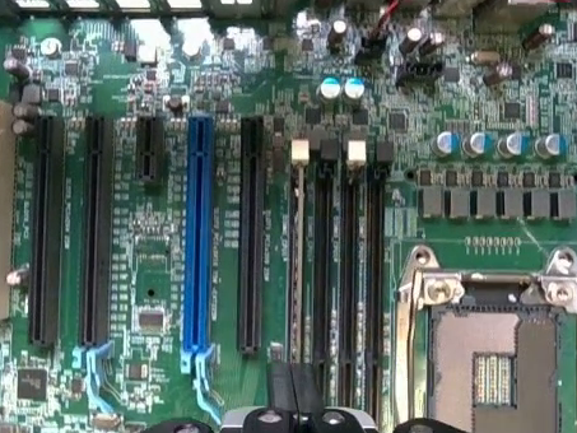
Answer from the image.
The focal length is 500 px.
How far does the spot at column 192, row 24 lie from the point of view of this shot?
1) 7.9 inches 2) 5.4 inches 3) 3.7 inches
1)

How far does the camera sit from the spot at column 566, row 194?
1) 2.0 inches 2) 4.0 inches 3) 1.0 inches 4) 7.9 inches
4)

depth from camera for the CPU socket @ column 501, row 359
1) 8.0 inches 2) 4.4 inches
1)

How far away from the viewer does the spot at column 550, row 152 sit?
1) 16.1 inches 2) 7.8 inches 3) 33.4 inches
2)

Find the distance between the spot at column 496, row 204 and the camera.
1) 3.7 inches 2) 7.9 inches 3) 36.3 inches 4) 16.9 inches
2)

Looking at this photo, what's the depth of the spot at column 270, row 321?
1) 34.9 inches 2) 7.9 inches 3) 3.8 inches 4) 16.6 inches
2)

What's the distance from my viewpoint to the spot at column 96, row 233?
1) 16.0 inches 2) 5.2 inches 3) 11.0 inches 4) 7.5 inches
4)

